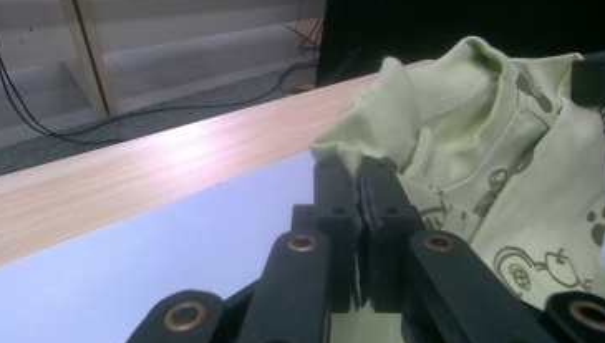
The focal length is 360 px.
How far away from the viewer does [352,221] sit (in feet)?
0.268

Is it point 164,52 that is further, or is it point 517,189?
point 164,52

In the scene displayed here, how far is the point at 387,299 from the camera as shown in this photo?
82 millimetres

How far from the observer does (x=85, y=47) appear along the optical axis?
1.142 m

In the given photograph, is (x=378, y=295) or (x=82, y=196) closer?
(x=378, y=295)

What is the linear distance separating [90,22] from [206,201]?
1139 millimetres

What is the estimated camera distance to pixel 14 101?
3.892 feet

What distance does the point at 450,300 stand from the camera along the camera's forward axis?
5.6 centimetres

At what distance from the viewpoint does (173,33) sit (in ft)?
4.202

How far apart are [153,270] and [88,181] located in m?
0.115

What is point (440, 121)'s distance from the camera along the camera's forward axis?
166 millimetres

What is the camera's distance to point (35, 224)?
0.245m

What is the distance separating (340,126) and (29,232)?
22.5 cm

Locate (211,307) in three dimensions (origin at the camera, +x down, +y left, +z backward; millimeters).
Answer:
(23, 15, -61)

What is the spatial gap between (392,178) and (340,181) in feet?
0.048

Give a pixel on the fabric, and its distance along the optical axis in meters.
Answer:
[395, 123], 0.146 meters

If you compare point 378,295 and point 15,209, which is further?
point 15,209

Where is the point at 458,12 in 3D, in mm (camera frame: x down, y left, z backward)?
(-462, -453, -1013)
